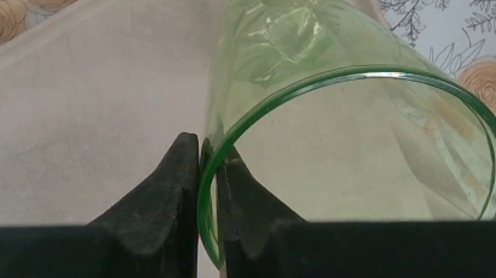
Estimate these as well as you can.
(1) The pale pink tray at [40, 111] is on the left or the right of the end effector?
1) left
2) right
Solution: 1)
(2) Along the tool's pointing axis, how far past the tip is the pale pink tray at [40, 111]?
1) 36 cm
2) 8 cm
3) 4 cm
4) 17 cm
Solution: 2)
